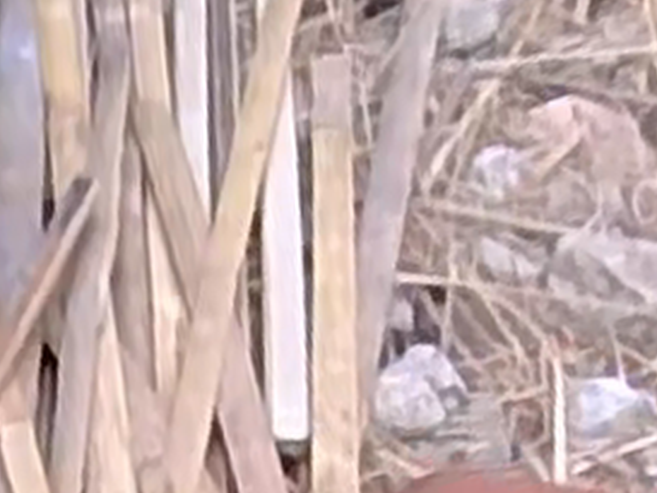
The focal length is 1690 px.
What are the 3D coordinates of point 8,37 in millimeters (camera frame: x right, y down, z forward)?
(-203, -133, 1056)

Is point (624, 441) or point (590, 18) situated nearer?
point (624, 441)

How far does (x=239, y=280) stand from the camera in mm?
945

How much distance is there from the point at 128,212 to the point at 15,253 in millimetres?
80

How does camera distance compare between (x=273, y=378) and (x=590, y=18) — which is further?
(x=590, y=18)

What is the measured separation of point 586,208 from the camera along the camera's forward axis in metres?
1.058

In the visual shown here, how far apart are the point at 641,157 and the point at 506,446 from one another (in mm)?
253

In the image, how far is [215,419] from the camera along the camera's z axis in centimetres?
87.9

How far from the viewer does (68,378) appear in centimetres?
87.6

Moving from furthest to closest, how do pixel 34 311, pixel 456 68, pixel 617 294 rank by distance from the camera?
pixel 456 68 → pixel 617 294 → pixel 34 311

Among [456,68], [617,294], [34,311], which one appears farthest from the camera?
[456,68]

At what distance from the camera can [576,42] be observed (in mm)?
1151

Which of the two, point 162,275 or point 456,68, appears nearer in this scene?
point 162,275

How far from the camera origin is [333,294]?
949mm

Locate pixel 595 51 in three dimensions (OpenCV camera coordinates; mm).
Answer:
(178, -131, 1147)

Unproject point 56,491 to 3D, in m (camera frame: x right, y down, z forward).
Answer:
(-0.134, 0.121, 0.833)

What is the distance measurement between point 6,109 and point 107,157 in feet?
0.286

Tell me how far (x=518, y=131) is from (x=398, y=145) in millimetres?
101

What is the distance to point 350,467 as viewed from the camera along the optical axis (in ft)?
2.830

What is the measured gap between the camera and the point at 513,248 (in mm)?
1029

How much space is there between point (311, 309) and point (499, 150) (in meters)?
0.206

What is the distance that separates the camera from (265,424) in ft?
2.898

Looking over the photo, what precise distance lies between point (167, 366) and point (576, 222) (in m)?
0.283
